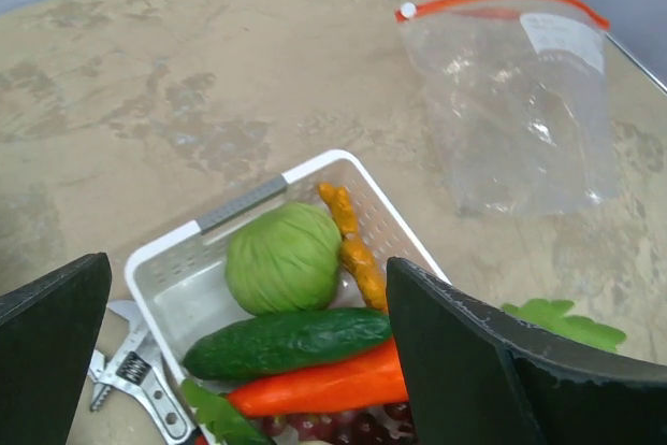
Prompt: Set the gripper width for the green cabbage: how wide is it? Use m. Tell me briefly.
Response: Around 0.087m across.

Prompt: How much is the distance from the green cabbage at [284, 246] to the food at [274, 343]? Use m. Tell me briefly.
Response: Roughly 0.068m.

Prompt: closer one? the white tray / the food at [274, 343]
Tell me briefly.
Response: Closer: the food

